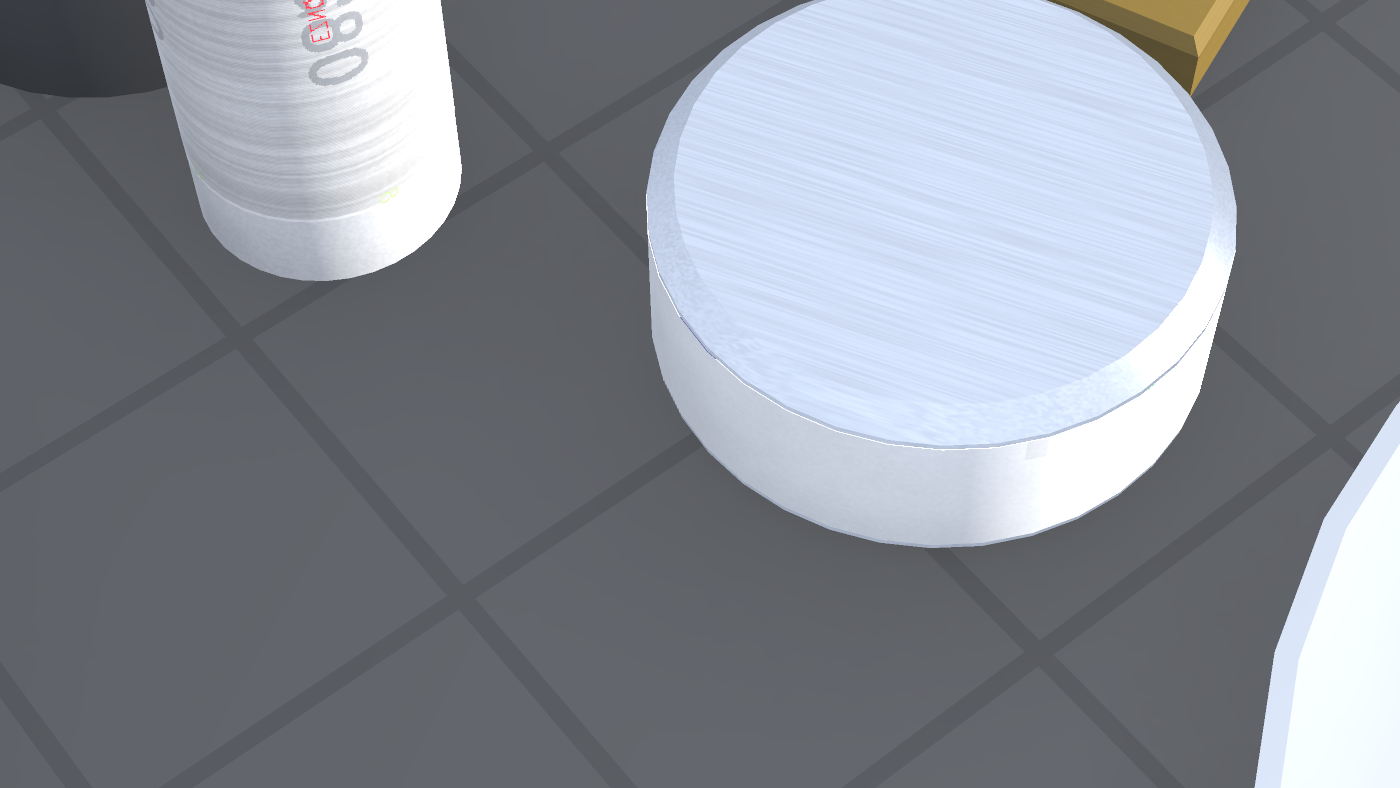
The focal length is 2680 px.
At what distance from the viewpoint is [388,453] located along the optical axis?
400 mm

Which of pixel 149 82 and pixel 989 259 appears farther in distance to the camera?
pixel 149 82

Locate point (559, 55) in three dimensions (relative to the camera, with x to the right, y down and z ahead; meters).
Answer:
(-0.023, -0.056, 0.443)

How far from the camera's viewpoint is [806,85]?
39.3 centimetres

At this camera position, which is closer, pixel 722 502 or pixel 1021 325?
pixel 1021 325

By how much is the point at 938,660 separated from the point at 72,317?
144mm

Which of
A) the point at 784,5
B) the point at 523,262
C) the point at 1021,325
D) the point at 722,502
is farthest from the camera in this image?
the point at 784,5

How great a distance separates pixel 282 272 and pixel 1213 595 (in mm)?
150

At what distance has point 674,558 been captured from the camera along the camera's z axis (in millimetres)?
389

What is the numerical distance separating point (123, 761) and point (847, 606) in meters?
0.104

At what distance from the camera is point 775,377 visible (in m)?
0.367

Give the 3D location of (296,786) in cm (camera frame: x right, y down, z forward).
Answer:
(-5.6, 5.4, 36.9)

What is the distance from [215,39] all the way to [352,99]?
2.2 cm

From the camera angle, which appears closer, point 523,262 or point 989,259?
point 989,259

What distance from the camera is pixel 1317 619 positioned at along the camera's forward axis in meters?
0.332

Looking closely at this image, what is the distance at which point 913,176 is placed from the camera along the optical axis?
38.4 cm

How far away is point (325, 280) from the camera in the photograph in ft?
1.370

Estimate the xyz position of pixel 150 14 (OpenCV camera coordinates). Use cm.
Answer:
(-7.9, -5.5, 38.4)

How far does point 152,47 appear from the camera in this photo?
1.417ft

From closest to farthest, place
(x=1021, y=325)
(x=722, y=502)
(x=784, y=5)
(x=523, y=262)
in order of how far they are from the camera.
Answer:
1. (x=1021, y=325)
2. (x=722, y=502)
3. (x=523, y=262)
4. (x=784, y=5)

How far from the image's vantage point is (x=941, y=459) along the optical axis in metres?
0.365

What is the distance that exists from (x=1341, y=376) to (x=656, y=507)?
106mm

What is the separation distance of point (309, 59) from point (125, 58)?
69mm
